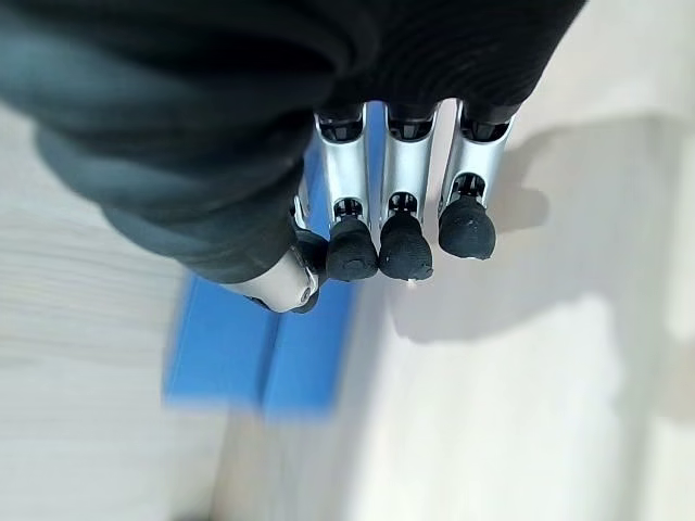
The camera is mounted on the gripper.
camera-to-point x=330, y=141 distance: 4.5 inches.
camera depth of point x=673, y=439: 4.0 inches.
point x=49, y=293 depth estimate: 11.1 inches.
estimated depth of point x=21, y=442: 10.9 inches.
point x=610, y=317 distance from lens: 4.7 inches.
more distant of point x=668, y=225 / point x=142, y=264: Point x=142, y=264.
